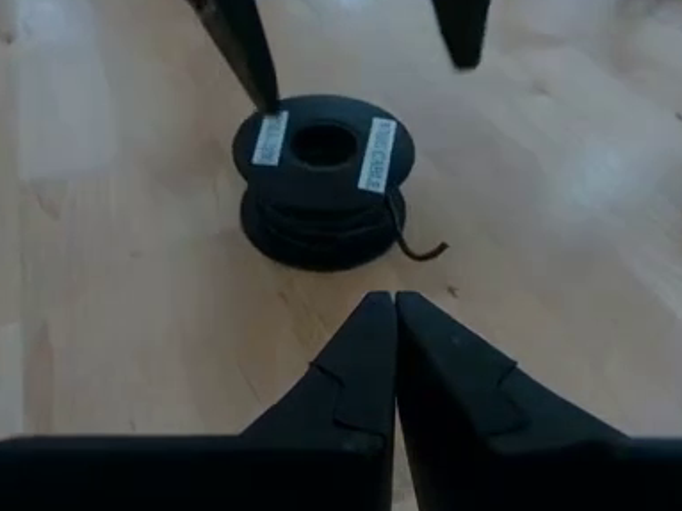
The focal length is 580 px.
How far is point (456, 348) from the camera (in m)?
0.079
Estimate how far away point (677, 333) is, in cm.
20.0
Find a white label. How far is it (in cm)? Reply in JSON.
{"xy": [381, 134], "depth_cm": 22.2}
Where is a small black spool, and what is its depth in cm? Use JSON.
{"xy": [323, 223], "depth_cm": 20.5}
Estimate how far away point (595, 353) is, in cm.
19.4
